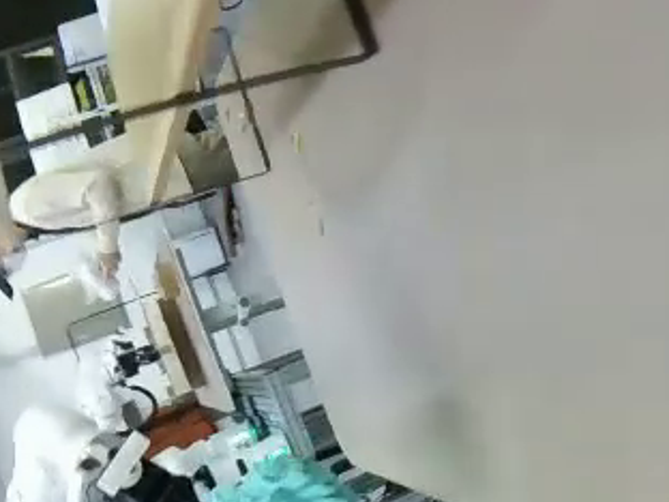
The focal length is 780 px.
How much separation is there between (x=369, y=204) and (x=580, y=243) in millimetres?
304

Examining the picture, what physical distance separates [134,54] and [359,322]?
0.376 metres

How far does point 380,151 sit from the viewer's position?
652mm

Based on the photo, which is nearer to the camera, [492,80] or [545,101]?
[545,101]

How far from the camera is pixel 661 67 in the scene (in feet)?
1.077

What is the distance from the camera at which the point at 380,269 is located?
73.9cm

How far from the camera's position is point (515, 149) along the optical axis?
46.5cm

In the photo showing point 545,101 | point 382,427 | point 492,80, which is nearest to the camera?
point 545,101

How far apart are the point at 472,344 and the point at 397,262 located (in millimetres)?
123

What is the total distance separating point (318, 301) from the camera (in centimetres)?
97.6

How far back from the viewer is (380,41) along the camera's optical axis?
1.938 ft

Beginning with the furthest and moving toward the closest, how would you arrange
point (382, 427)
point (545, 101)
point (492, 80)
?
point (382, 427), point (492, 80), point (545, 101)

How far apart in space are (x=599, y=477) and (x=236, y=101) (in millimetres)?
726

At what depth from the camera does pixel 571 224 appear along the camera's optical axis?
0.434 m

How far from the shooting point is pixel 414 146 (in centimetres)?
59.3

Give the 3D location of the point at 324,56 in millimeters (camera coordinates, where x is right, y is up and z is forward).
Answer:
(-11, 179, 703)

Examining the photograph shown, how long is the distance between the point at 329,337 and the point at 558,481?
1.596ft

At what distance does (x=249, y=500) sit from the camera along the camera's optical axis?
0.664m

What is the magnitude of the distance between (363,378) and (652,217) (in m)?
0.577

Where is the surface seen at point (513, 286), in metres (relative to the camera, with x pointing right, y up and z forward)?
(0.121, -0.023, 0.518)

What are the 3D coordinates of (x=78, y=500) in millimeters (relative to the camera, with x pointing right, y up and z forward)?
(-316, -294, 874)

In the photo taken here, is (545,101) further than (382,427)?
No
